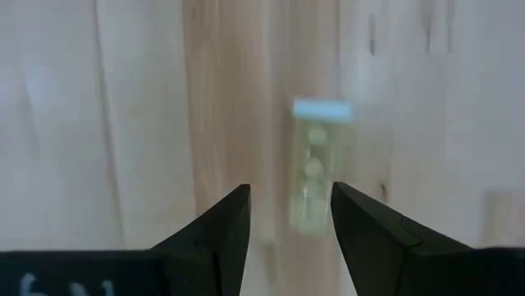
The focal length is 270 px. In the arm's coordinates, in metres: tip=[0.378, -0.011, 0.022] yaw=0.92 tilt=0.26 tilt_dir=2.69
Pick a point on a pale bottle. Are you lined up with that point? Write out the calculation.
Pale bottle: at (316, 168)
Where the gripper would land: (287, 178)
Error right in the picture ≈ 0.016 m
Error up in the picture ≈ 0.006 m
Picture right, in the arm's axes = (cos(yaw), sin(yaw)) = (cos(0.92), sin(0.92)) = (0.606, 0.796)
Picture up, in the arm's axes = (-sin(yaw), cos(yaw)) = (-0.796, 0.606)
Move = error right × picture right + error up × picture up = 0.016 × (0.606, 0.796) + 0.006 × (-0.796, 0.606) = (0.005, 0.016) m
Target = tip + move = (0.378, -0.011) + (0.005, 0.016) = (0.383, 0.005) m
Distance to move = √(0.005² + 0.016²) = 0.017 m
Lined up (within 0.02 m)? 0.017 < 0.02, so yes
